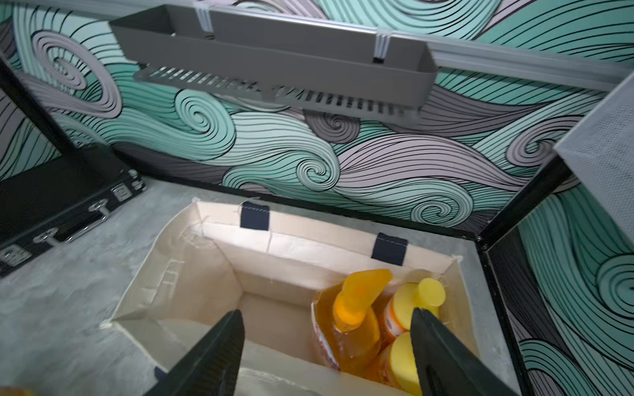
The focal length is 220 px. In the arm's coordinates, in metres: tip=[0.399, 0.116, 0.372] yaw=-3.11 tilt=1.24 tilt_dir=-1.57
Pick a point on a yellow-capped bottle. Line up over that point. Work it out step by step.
Yellow-capped bottle: at (423, 294)
Spot straight below the gripper: (308, 379)
Gap right in the image ≈ 0.118 m
Gap up in the image ≈ 0.066 m
Image right, in the arm's axes = (cos(yaw), sin(yaw)) = (cos(-3.11), sin(-3.11)) = (-1.000, -0.032)
Image up, in the arm's axes = (-sin(yaw), cos(yaw)) = (0.032, -1.000)
Move = gap right * image right + gap up * image up = 0.118 * (-1.000, -0.032) + 0.066 * (0.032, -1.000) = (-0.116, -0.070) m
New position = tip + move = (0.399, 0.116) + (-0.116, -0.070) = (0.283, 0.046) m
Length of the move = sqrt((-0.116)^2 + (-0.070)^2) = 0.135 m
Lined up before the move (within 0.02 m)? 0.135 >= 0.02, so no
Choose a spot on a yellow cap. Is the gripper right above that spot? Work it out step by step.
Yellow cap: at (364, 285)
Spot straight below the gripper: (308, 379)
Gap right in the image ≈ 0.053 m
Gap up in the image ≈ 0.071 m
Image right, in the arm's axes = (cos(yaw), sin(yaw)) = (cos(-3.11), sin(-3.11)) = (-1.000, -0.032)
Image up, in the arm's axes = (-sin(yaw), cos(yaw)) = (0.032, -1.000)
Move = gap right * image right + gap up * image up = 0.053 * (-1.000, -0.032) + 0.071 * (0.032, -1.000) = (-0.051, -0.073) m
New position = tip + move = (0.399, 0.116) + (-0.051, -0.073) = (0.348, 0.043) m
Length of the move = sqrt((-0.051)^2 + (-0.073)^2) = 0.089 m
Lined up (within 0.02 m)? 0.089 >= 0.02, so no
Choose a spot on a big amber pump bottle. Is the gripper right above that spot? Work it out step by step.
Big amber pump bottle: at (344, 318)
Spot straight below the gripper: (308, 379)
Gap right in the image ≈ 0.036 m
Gap up in the image ≈ 0.049 m
Image right, in the arm's axes = (cos(yaw), sin(yaw)) = (cos(-3.11), sin(-3.11)) = (-1.000, -0.032)
Image up, in the arm's axes = (-sin(yaw), cos(yaw)) = (0.032, -1.000)
Move = gap right * image right + gap up * image up = 0.036 * (-1.000, -0.032) + 0.049 * (0.032, -1.000) = (-0.034, -0.050) m
New position = tip + move = (0.399, 0.116) + (-0.034, -0.050) = (0.365, 0.066) m
Length of the move = sqrt((-0.034)^2 + (-0.050)^2) = 0.060 m
Lined up (within 0.02 m)? 0.060 >= 0.02, so no
